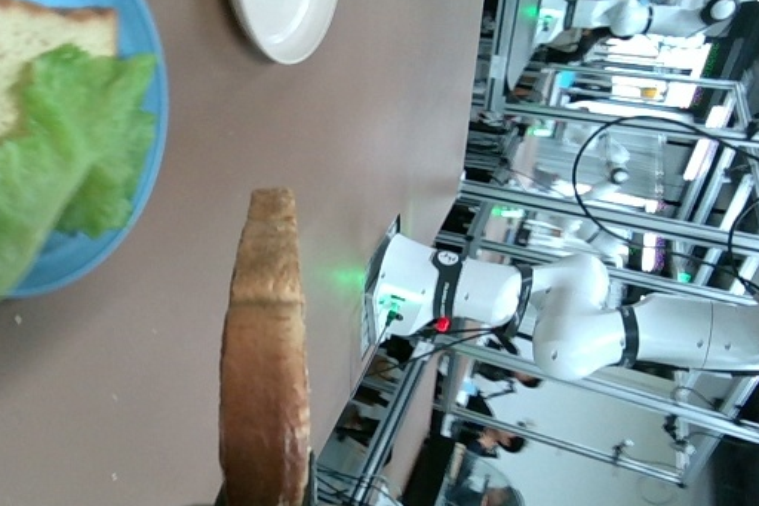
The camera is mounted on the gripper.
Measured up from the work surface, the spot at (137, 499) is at 0.0 cm.
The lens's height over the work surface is 28.1 cm.
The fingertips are 22.6 cm off the work surface.
